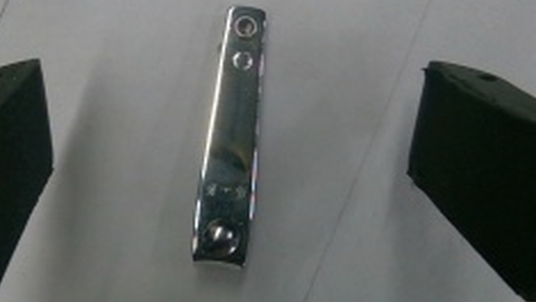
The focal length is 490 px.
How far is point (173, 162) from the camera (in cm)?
11.4
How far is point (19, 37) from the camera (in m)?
0.115
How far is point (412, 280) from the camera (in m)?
0.113
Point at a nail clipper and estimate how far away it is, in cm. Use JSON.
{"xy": [232, 139], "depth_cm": 10.7}
